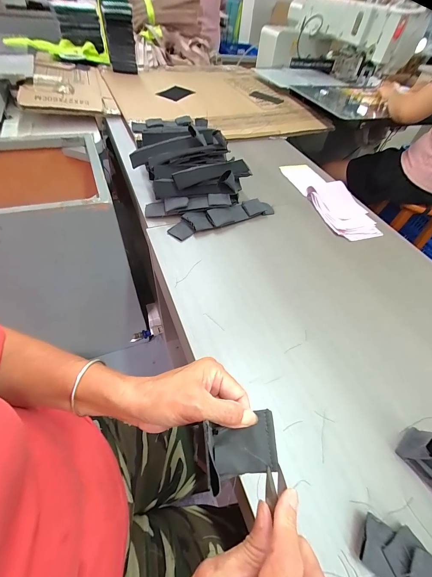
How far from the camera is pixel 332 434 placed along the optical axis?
32.3 centimetres

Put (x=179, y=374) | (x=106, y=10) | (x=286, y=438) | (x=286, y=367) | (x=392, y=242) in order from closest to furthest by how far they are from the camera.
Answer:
(x=179, y=374) < (x=286, y=438) < (x=286, y=367) < (x=392, y=242) < (x=106, y=10)

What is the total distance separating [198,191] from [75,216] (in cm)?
30.4

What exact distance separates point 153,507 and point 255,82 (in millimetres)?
1574

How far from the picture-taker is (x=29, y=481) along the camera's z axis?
0.189 meters

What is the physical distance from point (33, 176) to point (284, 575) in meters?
1.135

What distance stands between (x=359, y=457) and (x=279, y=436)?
10.5 cm

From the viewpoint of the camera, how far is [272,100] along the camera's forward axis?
42.34 inches

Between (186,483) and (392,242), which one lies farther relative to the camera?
(392,242)

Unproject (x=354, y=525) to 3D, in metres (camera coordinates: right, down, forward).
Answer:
(0.158, 0.270, 0.268)

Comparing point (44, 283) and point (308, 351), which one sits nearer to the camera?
point (308, 351)

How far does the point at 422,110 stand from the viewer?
82.1cm

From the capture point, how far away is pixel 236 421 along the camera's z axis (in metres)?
0.196

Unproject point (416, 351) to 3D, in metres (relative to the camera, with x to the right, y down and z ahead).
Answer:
(0.385, 0.122, 0.465)

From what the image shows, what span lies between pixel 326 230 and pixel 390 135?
1.338m

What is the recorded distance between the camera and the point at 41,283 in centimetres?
71.2

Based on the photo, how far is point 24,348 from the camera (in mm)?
255

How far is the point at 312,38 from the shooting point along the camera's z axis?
118.0 cm

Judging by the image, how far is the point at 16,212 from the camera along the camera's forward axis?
562 millimetres

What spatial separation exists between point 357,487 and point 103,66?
5.880 ft

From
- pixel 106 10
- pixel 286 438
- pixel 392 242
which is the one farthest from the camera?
pixel 106 10

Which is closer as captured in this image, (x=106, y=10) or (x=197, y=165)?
(x=197, y=165)

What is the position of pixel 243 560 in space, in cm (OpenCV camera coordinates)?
(1.8, 17.8, 15.3)
